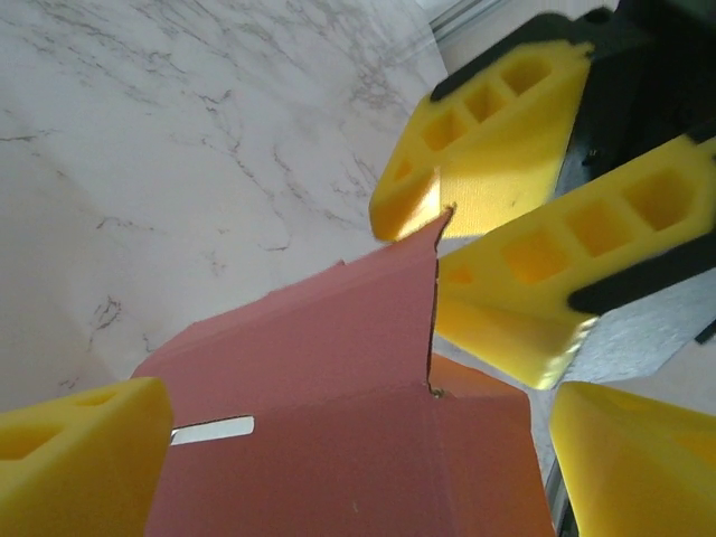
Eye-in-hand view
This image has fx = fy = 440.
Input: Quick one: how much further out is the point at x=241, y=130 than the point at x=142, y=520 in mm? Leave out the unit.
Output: 176
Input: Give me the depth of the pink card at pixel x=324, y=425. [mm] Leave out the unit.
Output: 87
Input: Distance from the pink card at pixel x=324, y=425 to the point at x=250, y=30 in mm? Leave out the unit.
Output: 299
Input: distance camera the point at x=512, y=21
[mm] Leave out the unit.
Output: 733
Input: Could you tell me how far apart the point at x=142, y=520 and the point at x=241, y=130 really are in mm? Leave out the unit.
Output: 221
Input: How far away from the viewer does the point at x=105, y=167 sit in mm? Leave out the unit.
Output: 182
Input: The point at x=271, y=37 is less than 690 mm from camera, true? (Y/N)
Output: Y
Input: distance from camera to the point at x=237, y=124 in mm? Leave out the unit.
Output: 260
